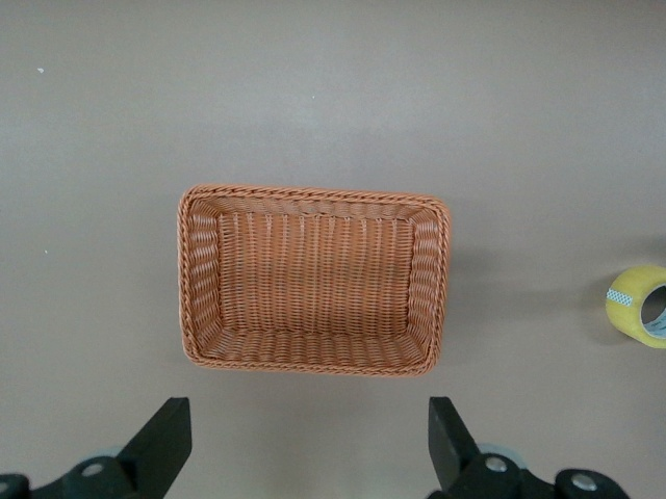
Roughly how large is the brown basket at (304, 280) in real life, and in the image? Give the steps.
Physical size ≈ 34.1 cm
Opposite edges: (179, 274), (446, 286)
Apparent size = √((446 − 179)² + (286 − 274)²) = 267 px
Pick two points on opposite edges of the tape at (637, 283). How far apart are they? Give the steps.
Physical size ≈ 9.9 cm
Opposite edges: (635, 267), (635, 338)
Apparent size = 338 − 267 = 71 px
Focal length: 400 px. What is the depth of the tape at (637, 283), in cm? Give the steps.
Distance = focal length × physical size / apparent size = 400 × 9.9 / 71 = 55.8 cm
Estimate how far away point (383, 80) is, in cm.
52.7
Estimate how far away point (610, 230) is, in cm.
56.4
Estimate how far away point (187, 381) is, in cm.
59.4
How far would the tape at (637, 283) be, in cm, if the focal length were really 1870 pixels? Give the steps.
Distance = focal length × physical size / apparent size = 1870 × 9.9 / 71 = 260.7 cm
